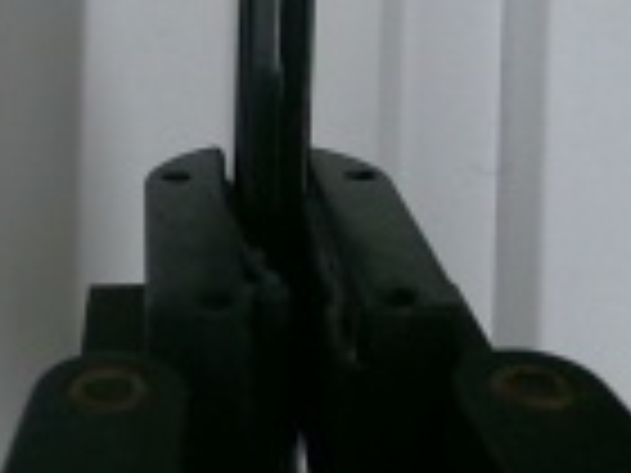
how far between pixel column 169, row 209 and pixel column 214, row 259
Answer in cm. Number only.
1.2
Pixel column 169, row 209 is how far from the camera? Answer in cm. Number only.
9.8
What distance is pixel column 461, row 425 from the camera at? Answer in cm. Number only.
7.4
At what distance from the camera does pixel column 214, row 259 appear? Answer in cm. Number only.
8.8
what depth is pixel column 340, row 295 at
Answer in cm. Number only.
8.6
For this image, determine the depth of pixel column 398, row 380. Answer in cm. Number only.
8.0
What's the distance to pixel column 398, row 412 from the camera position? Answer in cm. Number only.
8.1
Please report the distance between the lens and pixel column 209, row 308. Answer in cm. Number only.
8.2
